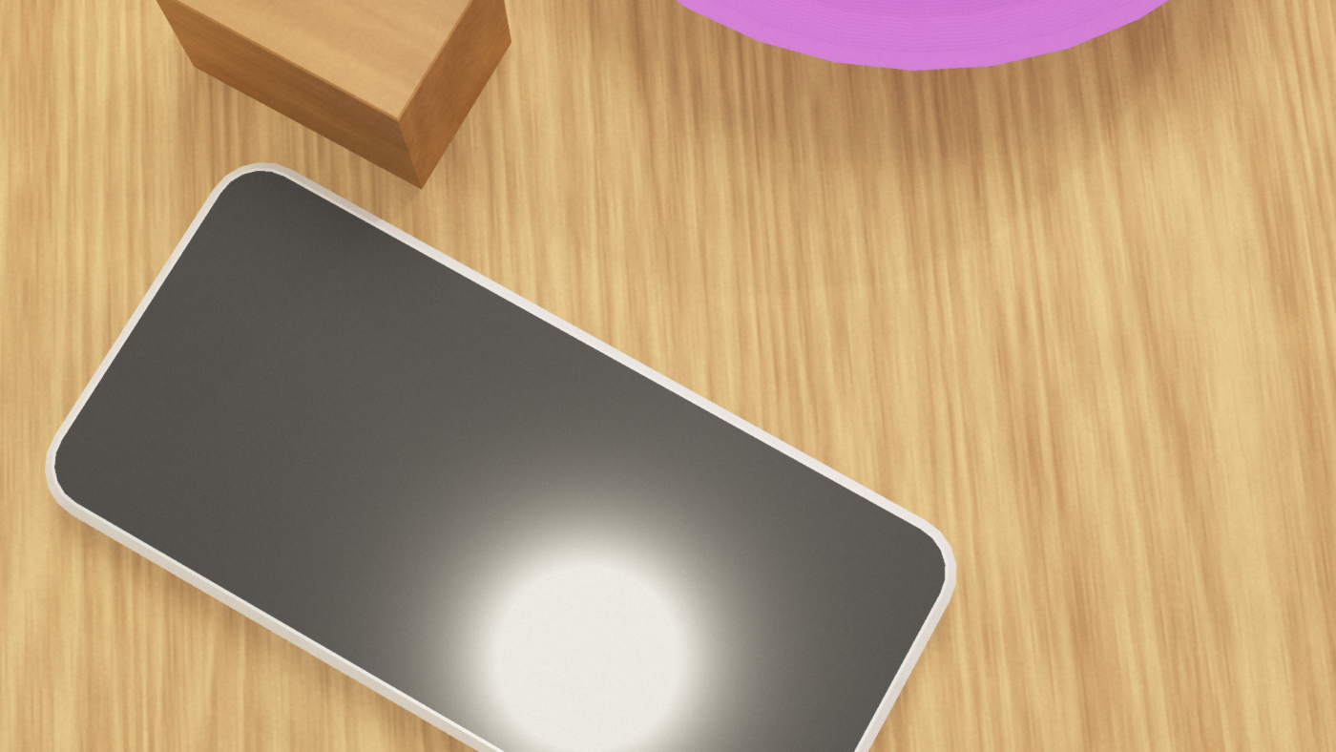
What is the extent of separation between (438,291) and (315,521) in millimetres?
44

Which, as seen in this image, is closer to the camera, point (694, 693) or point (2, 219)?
point (694, 693)

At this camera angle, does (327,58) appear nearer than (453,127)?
Yes

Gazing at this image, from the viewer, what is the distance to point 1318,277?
1.275 feet

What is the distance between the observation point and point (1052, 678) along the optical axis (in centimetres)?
37.3

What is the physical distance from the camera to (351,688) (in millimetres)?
372

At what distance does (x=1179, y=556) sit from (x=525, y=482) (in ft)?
0.364

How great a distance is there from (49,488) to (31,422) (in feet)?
0.050

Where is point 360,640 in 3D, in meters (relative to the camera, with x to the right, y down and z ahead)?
(-0.050, 0.043, 0.366)

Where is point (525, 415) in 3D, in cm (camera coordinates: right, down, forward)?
(-2.4, 0.7, 37.5)

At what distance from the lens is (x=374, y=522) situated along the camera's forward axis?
1.215 ft

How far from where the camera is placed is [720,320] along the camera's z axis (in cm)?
38.7

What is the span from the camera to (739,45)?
398mm

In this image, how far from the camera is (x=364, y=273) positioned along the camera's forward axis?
38.0 centimetres

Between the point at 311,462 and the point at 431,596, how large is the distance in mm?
31

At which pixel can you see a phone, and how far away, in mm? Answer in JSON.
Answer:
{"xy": [486, 499], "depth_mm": 371}

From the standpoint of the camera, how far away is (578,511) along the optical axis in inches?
14.60
